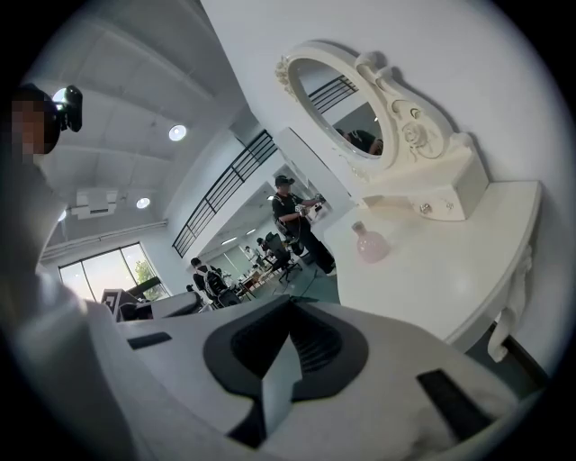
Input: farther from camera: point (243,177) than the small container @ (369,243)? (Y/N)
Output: Y
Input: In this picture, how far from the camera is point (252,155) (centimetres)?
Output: 378.2 centimetres
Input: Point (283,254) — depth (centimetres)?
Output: 314.8 centimetres
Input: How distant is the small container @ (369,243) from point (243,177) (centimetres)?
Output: 425.9 centimetres
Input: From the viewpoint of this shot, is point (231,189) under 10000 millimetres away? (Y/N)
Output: Y
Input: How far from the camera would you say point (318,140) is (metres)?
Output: 1.036 metres
